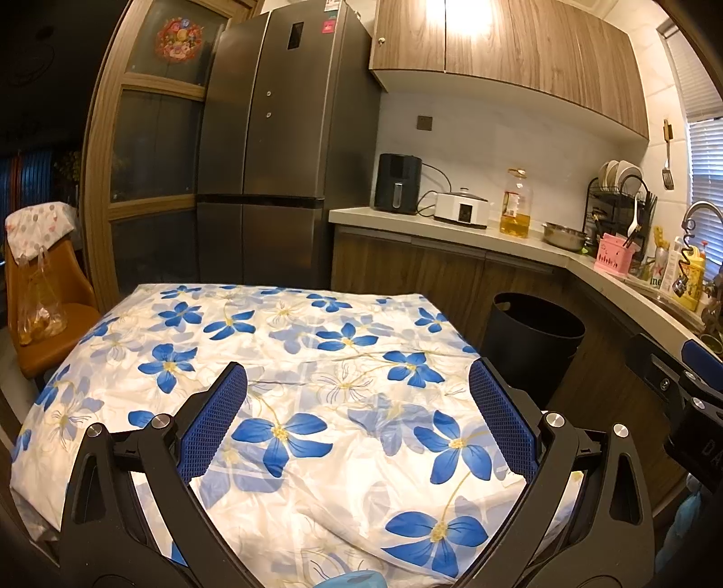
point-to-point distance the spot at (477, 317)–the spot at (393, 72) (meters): 1.200
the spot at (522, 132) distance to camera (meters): 1.167
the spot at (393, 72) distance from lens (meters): 1.022
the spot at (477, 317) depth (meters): 1.029
